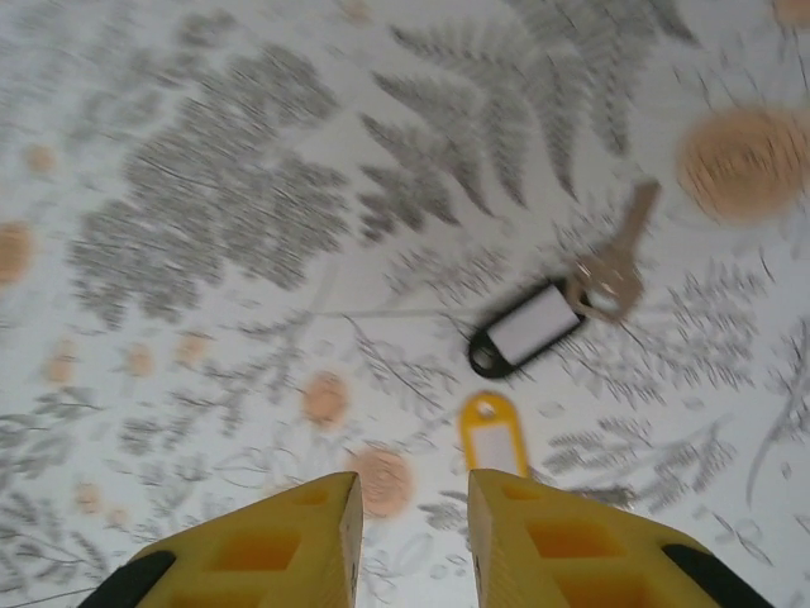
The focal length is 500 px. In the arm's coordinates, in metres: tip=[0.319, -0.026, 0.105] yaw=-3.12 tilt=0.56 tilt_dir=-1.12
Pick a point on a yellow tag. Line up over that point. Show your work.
Yellow tag: at (490, 424)
Spot straight below the gripper: (477, 413)
Offset right in the picture ≈ 0.004 m
Offset up in the picture ≈ -0.004 m
Picture right, in the arm's axes = (cos(yaw), sin(yaw)) = (cos(-3.12), sin(-3.12)) = (-1.000, -0.022)
Picture up, in the arm's axes = (-sin(yaw), cos(yaw)) = (0.022, -1.000)
Move = offset right · picture right + offset up · picture up = 0.004 · (-1.000, -0.022) + (-0.004) · (0.022, -1.000) = (-0.004, 0.004) m
Goal = tip + move = (0.319, -0.026) + (-0.004, 0.004) = (0.315, -0.022) m
Length of the move = √((-0.004)² + 0.004²) = 0.006 m
Lined up already (within 0.02 m)? 0.006 < 0.02, so yes
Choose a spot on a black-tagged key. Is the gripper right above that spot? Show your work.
Black-tagged key: at (541, 319)
Spot straight below the gripper: (477, 413)
Offset right in the picture ≈ 0.024 m
Offset up in the picture ≈ 0.034 m
Picture right, in the arm's axes = (cos(yaw), sin(yaw)) = (cos(-3.12), sin(-3.12)) = (-1.000, -0.022)
Picture up, in the arm's axes = (-sin(yaw), cos(yaw)) = (0.022, -1.000)
Move = offset right · picture right + offset up · picture up = 0.024 · (-1.000, -0.022) + 0.034 · (0.022, -1.000) = (-0.023, -0.035) m
Goal = tip + move = (0.319, -0.026) + (-0.023, -0.035) = (0.296, -0.061) m
Length of the move = √((-0.023)² + (-0.035)²) = 0.042 m
Lined up (within 0.02 m)? 0.042 ≥ 0.02, so no
